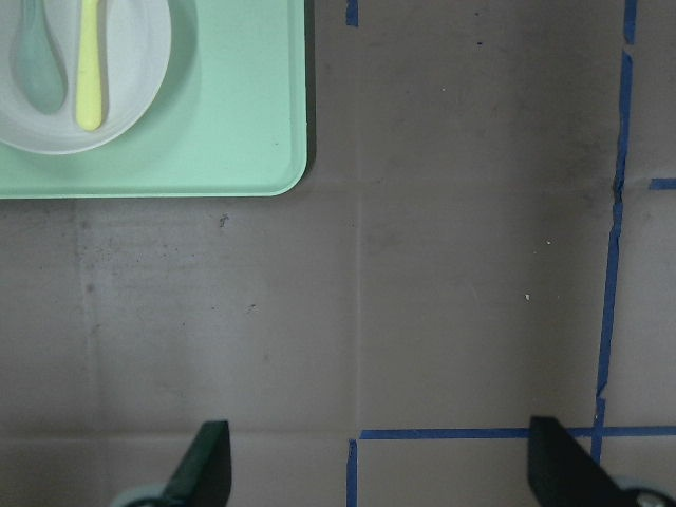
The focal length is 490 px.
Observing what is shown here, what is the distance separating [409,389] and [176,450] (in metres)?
0.230

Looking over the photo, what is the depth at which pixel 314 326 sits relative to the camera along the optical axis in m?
0.452

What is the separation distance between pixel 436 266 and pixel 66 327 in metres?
0.344

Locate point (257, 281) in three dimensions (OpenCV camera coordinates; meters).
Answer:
(-0.075, 0.024, 0.445)

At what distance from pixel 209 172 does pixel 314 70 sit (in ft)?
0.412

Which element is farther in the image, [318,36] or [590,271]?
[590,271]

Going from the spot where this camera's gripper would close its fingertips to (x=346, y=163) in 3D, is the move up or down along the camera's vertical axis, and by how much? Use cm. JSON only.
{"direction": "up", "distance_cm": 13.8}

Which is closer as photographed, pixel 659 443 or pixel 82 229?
pixel 82 229

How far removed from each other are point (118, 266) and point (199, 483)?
0.368 metres

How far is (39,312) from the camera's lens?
1.467ft

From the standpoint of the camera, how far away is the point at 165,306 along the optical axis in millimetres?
448

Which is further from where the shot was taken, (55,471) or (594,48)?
(55,471)

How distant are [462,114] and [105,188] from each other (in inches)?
12.49

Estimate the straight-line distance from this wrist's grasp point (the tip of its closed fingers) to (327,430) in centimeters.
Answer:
32.8

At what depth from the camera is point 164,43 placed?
40.8 cm

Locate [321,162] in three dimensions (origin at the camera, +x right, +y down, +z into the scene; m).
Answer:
(-0.016, -0.081, 0.428)

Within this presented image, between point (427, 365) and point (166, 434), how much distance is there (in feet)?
0.842

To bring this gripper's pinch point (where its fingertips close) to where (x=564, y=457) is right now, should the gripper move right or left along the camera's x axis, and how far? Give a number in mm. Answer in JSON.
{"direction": "right", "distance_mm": 44}

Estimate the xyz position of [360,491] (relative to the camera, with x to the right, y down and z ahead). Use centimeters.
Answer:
(2.1, 23.1, 47.9)

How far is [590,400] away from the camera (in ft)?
1.525

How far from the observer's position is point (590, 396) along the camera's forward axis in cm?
46.4

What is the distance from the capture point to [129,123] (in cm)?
40.5

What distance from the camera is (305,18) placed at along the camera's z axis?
0.408 metres

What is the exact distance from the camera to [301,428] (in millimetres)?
468

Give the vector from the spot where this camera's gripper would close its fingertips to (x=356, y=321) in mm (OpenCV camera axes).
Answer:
(3, 3, 291)
